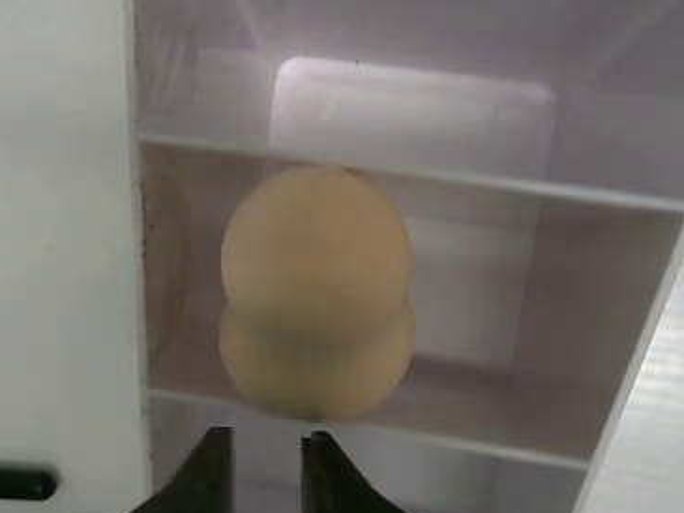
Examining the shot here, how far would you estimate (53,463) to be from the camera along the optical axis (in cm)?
24.4

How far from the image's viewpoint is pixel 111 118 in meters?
0.243

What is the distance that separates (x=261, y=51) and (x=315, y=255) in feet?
0.377

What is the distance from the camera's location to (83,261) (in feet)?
0.800

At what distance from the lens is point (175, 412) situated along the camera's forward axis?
16.1 cm

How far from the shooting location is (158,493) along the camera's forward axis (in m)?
0.102

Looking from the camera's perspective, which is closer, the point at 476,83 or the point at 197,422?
the point at 197,422

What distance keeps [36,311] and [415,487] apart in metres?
0.141

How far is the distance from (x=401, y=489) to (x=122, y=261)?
0.119 metres

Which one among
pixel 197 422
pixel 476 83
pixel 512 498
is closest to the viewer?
pixel 197 422

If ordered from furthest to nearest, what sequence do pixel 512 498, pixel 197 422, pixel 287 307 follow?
pixel 512 498 > pixel 197 422 > pixel 287 307

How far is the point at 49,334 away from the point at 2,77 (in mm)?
88

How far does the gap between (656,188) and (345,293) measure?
2.38 inches

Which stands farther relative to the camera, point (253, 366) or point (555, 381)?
point (555, 381)

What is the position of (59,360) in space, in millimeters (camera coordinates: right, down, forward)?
(-97, 35, 244)

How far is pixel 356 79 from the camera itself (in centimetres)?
23.7

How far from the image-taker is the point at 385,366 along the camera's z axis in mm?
139

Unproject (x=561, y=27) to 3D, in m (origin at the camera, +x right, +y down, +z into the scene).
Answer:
(0.051, -0.053, 0.183)

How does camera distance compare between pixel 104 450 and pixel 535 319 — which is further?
pixel 104 450

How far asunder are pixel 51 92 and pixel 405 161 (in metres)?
0.119

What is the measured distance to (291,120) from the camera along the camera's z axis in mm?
238

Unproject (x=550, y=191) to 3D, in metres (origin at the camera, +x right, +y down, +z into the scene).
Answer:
(0.034, -0.010, 0.126)

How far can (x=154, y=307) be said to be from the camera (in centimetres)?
14.6
